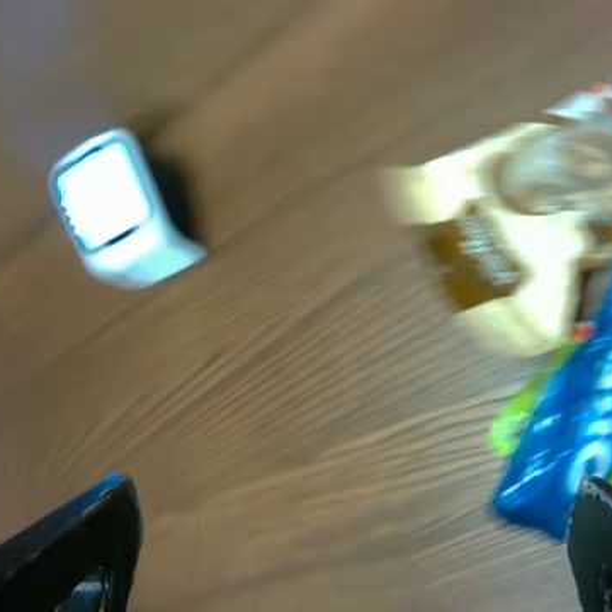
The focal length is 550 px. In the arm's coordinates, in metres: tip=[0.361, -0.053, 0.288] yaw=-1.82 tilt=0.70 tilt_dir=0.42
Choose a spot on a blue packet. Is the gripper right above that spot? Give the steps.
Blue packet: at (589, 419)
Spot straight below the gripper: (547, 410)
Offset right in the picture ~ 0.019 m
Offset up in the picture ~ -0.003 m
Picture right, in the arm's axes = (cos(yaw), sin(yaw)) = (cos(-1.82), sin(-1.82)) = (-0.247, -0.969)
Picture up, in the arm's axes = (-sin(yaw), cos(yaw)) = (0.969, -0.247)
Move = offset right * picture right + offset up * picture up = 0.019 * (-0.247, -0.969) + (-0.003) * (0.969, -0.247) = (-0.008, -0.018) m
Goal = tip + move = (0.361, -0.053) + (-0.008, -0.018) = (0.353, -0.071) m
Length of the move = sqrt((-0.008)**2 + (-0.018)**2) = 0.01970 m
Lined up (within 0.02 m)? 0.01970 < 0.02, so yes
